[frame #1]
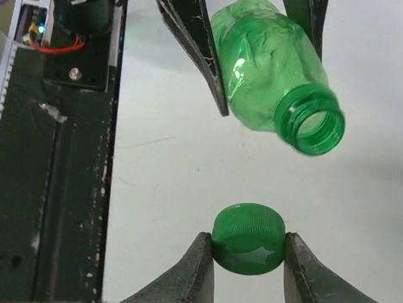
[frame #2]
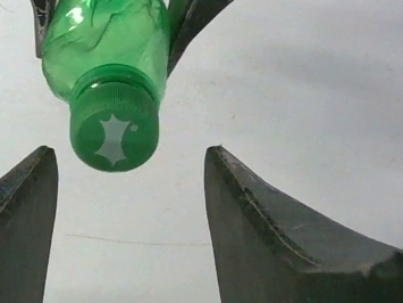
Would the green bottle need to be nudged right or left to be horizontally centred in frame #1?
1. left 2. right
1.
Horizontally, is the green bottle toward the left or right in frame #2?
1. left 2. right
1.
